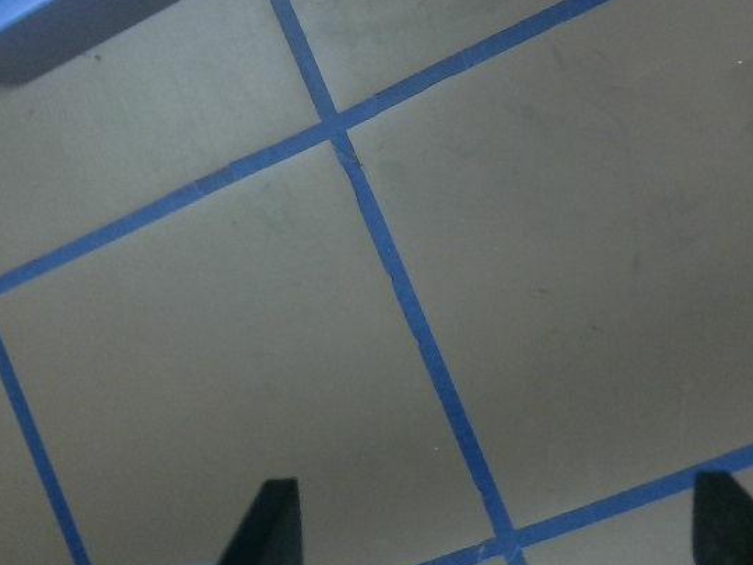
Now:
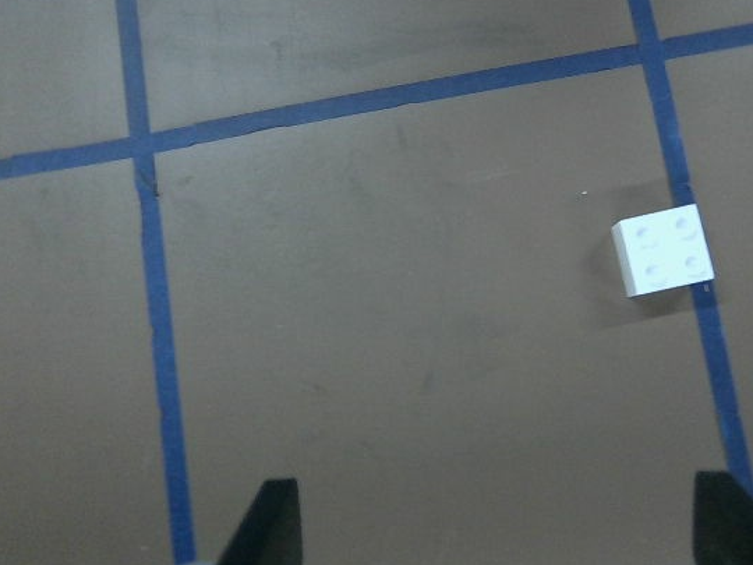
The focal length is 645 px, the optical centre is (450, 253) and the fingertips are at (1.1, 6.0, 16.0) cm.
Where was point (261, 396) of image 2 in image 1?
[496, 310]
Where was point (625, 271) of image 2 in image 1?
out of view
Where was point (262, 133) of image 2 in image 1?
[434, 87]
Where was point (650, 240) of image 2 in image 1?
out of view
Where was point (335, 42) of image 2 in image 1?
out of view
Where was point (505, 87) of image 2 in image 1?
out of view
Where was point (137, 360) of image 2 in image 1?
[385, 304]
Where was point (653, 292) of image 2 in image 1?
out of view
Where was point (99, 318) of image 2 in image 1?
[344, 279]
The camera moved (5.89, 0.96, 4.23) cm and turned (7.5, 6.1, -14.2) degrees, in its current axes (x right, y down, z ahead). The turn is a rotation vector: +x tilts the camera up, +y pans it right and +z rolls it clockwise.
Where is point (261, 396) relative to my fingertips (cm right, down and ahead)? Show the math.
Match in image 1: (496, 310)
Lens distortion: small
Corrected for the turn = (496, 310) rotated by (-7.5, -6.1, 14.2) degrees = (402, 397)
Parallax in x = 402 - 261 = 141 px
Pixels from centre = 402 - 450 = -48 px
Depth = (focal length × move right - pixels from centre × move ahead) / parallax = (645 × 5.89 - (-48) × 4.23) / 141 = (3799.05 - (-203.04)) / 141 = 4002.09 / 141 = 28.4 cm
Right of the camera = (x - centre x) × depth / focal length = (261 - 450) × 28.4 / 645 = -8.3 cm
Down from the camera = (y - centre y) × depth / focal length = (396 - 253) × 28.4 / 645 = 6.3 cm
Offset = (right, down, depth) - fingertips = (-8.3, 6.3, 28.4) - (1.1, 6.0, 16.0) = (-9.4, 0.3, 12.4) cm
If I closed now, would that point be between the fingertips? no
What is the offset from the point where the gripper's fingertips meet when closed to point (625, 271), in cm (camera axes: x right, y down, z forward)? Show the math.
Match in image 1: out of view, so can't triangulate
Estimated depth ≈ 27.8 cm
Right of the camera = (x - centre x) × depth / focal length = (625 - 450) × 27.8 / 645 = 7.5 cm
Down from the camera = (y - centre y) × depth / focal length = (271 - 253) × 27.8 / 645 = 0.8 cm
Offset = (right, down, depth) - fingertips = (7.5, 0.8, 27.8) - (1.1, 6.0, 16.0) = (6.4, -5.2, 11.8) cm
If I closed now, would that point be between the fingertips? no
